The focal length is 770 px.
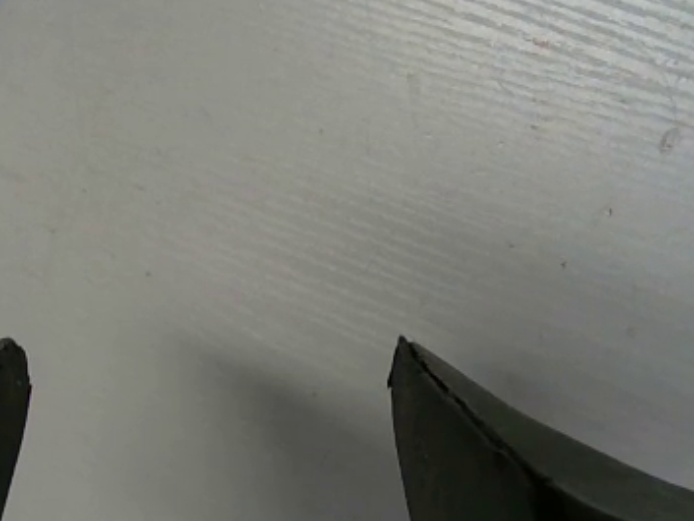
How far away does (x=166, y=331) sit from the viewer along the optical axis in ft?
0.794

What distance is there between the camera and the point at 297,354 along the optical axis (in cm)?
23.2

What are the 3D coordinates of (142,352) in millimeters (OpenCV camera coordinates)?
(-67, 30, 245)

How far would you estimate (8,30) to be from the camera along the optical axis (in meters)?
0.242

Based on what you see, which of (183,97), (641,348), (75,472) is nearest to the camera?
(641,348)

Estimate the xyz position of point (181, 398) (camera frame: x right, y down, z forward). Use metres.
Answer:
(-0.053, 0.044, 0.243)

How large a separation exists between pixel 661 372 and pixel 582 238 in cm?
4.0

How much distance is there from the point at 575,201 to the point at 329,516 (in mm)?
117

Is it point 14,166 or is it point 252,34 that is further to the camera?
point 14,166

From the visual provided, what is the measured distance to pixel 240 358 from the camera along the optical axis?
0.237 meters

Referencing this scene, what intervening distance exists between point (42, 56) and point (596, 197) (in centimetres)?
17.3

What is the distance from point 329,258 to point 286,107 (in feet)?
0.149

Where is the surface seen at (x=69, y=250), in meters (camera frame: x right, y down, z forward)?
(-0.092, -0.003, 0.247)

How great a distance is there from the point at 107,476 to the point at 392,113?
0.153 meters

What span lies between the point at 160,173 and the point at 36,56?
2.31 inches

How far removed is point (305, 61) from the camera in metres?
0.221

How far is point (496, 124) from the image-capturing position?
21.1cm

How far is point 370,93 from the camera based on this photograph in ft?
0.713

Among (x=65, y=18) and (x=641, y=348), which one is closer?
(x=641, y=348)

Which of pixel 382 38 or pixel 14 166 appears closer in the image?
pixel 382 38

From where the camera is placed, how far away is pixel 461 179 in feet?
0.704

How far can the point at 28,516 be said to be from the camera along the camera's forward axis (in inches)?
10.44

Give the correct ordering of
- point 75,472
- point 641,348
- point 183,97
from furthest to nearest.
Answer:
1. point 75,472
2. point 183,97
3. point 641,348
